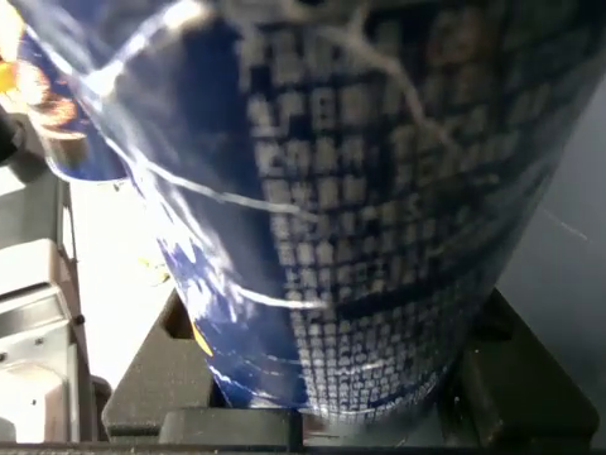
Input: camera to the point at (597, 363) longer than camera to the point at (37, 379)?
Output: no
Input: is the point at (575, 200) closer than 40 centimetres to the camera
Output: yes
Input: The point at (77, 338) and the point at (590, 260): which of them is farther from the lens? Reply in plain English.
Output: In this photo, of the point at (77, 338) and the point at (590, 260), the more distant one is the point at (77, 338).
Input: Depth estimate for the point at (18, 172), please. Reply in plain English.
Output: The range from the camera to the point at (18, 172) is 43.7 centimetres.
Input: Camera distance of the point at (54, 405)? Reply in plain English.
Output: The point at (54, 405) is at a depth of 30.0 centimetres.
